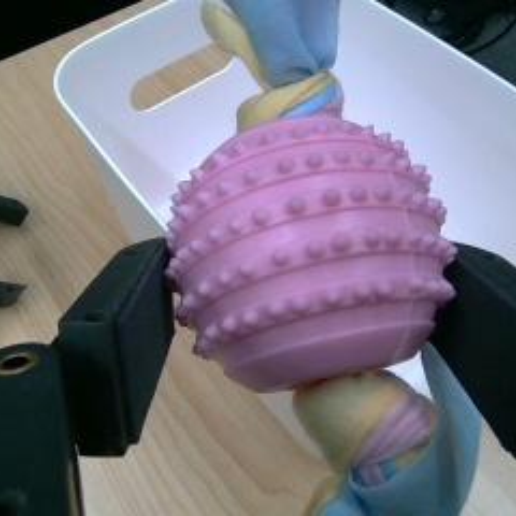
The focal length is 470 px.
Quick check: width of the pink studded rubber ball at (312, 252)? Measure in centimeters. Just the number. 5.3
